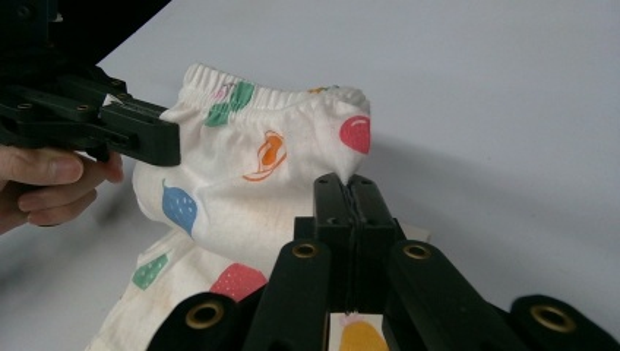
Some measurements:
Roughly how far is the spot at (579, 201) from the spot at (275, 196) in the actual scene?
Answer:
Around 13.6 centimetres, point to point.
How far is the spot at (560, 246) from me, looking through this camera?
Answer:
13.5 centimetres from the camera.
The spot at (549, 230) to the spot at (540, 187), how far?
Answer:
About 2.2 centimetres, straight-line.
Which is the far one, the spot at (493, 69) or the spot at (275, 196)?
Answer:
It would be the spot at (493, 69).
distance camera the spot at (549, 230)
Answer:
The camera is 14.0 centimetres from the spot at (549, 230).
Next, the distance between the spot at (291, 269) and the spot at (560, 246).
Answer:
Around 13.3 centimetres, point to point.
